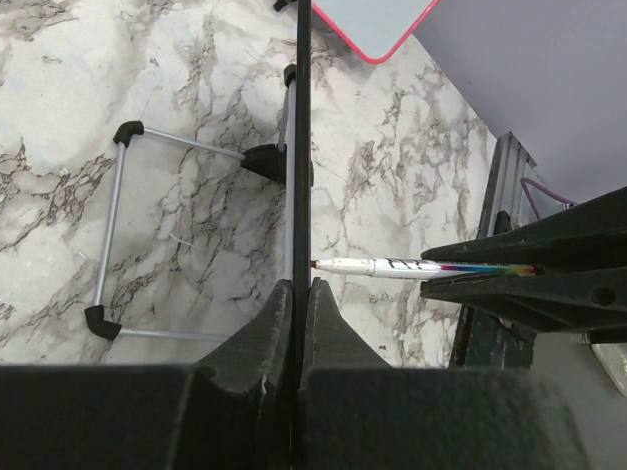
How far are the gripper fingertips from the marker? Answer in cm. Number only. 6.9
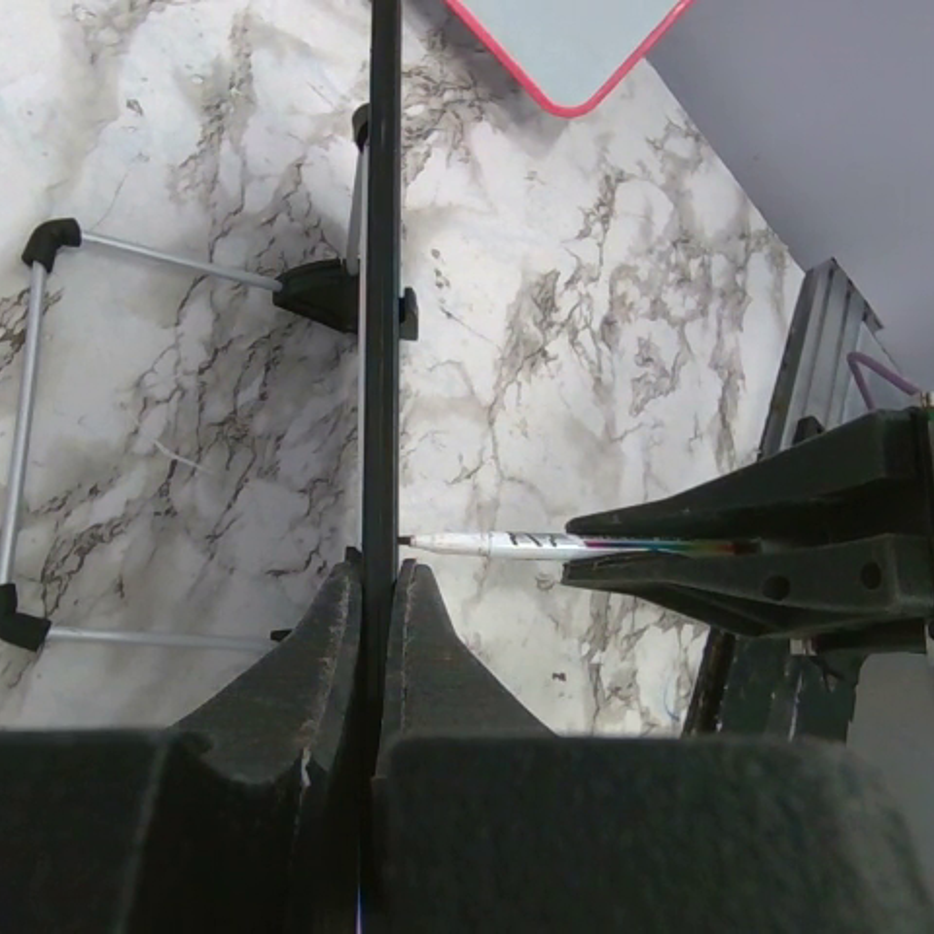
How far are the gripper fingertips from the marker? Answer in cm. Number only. 16.6
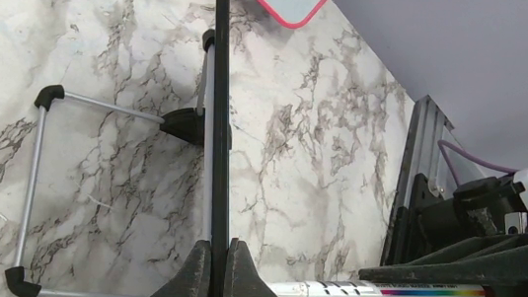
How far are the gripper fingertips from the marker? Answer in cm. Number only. 7.2
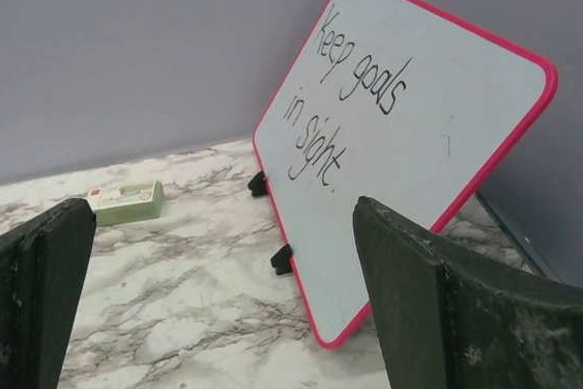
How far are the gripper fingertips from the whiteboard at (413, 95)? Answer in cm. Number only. 31.8
